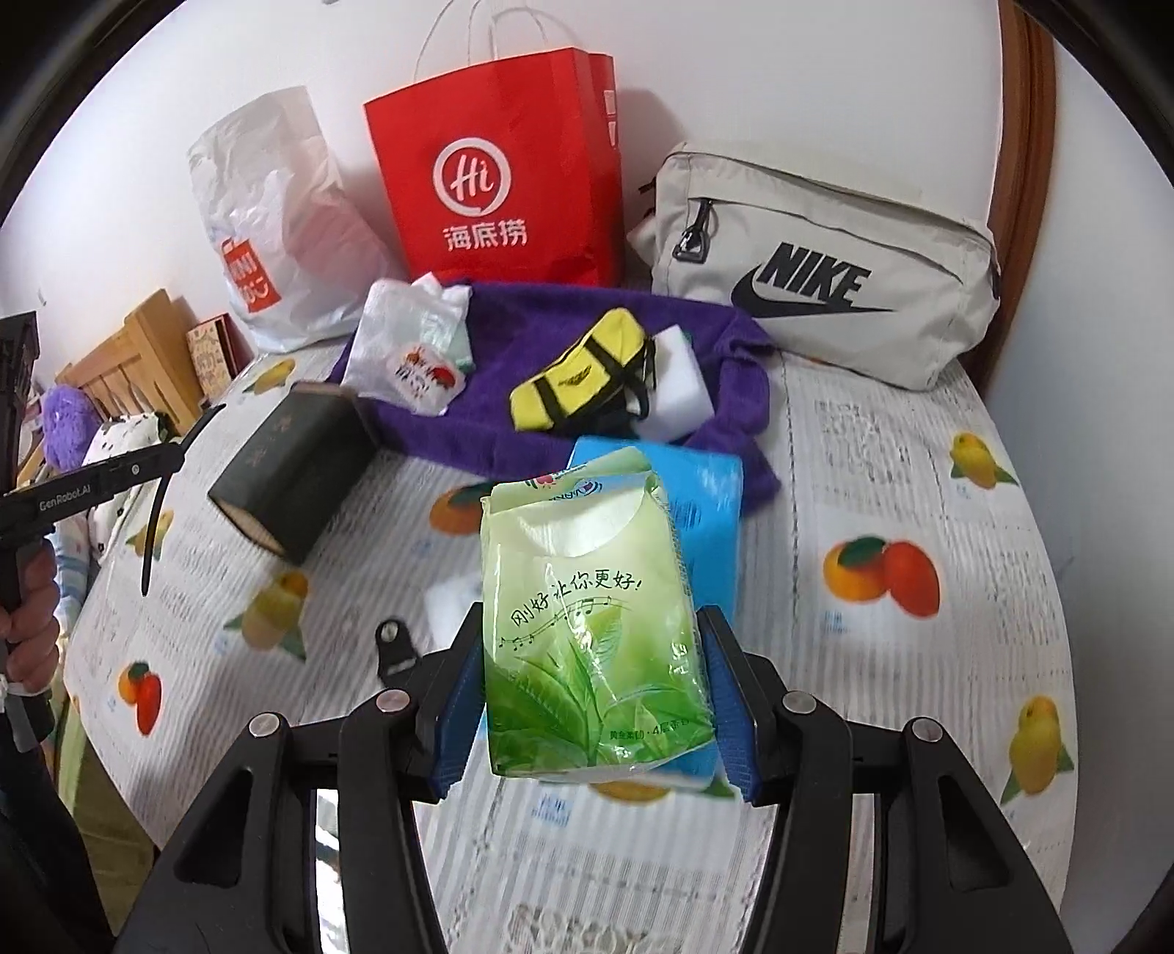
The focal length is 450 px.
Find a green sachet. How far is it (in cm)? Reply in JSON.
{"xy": [593, 647], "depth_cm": 9.7}
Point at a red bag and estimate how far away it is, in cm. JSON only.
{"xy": [499, 160], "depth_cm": 32.1}
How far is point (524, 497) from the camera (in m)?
0.117
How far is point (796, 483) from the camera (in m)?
0.276
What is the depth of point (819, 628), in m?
0.214
